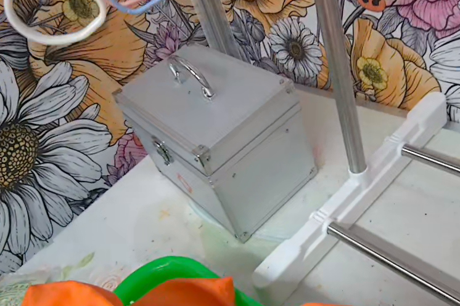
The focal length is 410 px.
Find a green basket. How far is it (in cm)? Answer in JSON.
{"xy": [174, 266], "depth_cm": 46.3}
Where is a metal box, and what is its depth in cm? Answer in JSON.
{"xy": [211, 112], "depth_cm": 52.6}
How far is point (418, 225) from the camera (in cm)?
53.4
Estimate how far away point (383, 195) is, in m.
0.577
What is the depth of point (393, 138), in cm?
58.7
